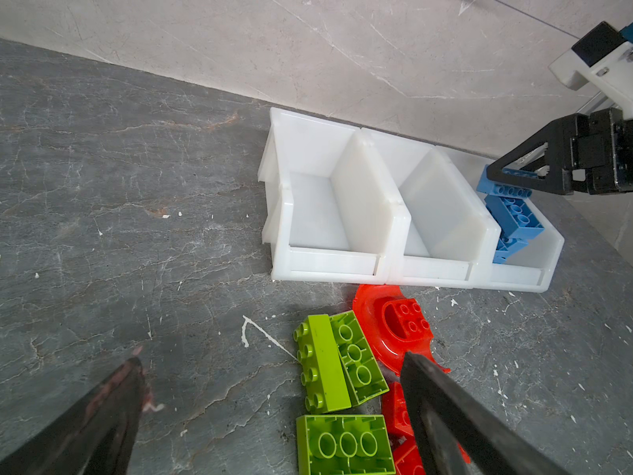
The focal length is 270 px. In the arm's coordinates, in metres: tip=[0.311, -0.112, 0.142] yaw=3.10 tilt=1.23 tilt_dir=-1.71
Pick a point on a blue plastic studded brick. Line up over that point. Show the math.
Blue plastic studded brick: at (510, 211)
Going straight down, the gripper lands at: (226, 435)
Gap right in the image ≈ 0.306 m
Gap up in the image ≈ 0.200 m
Image right, in the arm's axes = (cos(yaw), sin(yaw)) = (cos(3.10), sin(3.10)) = (-0.999, 0.042)
Image up, in the arm's axes = (-sin(yaw), cos(yaw)) = (-0.042, -0.999)
Move = gap right · image right + gap up · image up = 0.306 · (-0.999, 0.042) + 0.200 · (-0.042, -0.999) = (-0.314, -0.187) m
Target = tip + move = (0.311, -0.112) + (-0.314, -0.187) = (-0.003, -0.299) m
Distance to move = √((-0.314)² + (-0.187)²) = 0.365 m
Already lined up (within 0.02 m)? 0.365 ≥ 0.02, so no
